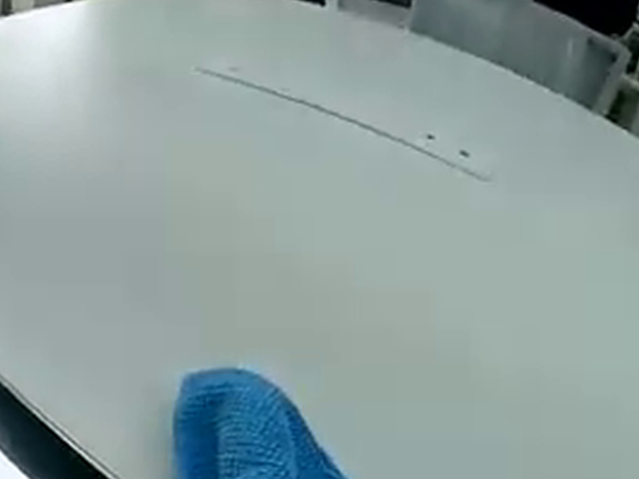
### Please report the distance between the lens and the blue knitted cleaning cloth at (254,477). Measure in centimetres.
10.6cm

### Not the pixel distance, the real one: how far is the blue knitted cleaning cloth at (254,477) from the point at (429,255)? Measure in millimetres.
193mm

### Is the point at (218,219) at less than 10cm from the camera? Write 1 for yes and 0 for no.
0

